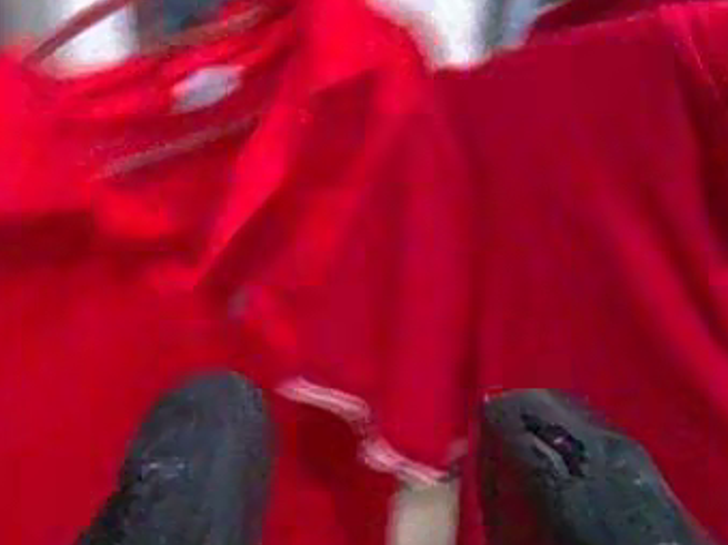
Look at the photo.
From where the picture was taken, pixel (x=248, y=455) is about 3.2 in away.
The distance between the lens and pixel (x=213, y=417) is 3.3 in.
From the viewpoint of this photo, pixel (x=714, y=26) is 13.0 in away.
